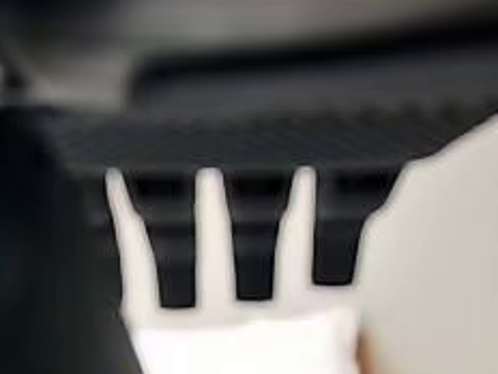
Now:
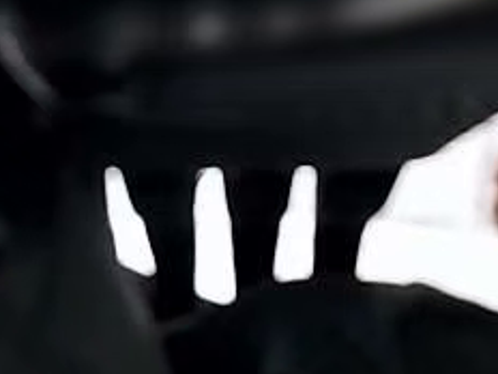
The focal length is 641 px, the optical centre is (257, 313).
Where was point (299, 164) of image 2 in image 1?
on the gripper
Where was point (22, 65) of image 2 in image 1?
on the gripper
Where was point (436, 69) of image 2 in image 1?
on the gripper
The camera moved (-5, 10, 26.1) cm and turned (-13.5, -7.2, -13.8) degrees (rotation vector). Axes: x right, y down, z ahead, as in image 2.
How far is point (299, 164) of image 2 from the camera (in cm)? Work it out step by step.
Match in image 1: it moves with the camera, so can't triangulate
Estimated depth: about 7.8 cm
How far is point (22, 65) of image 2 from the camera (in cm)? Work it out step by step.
Match in image 1: it moves with the camera, so can't triangulate
Estimated depth: about 6.0 cm
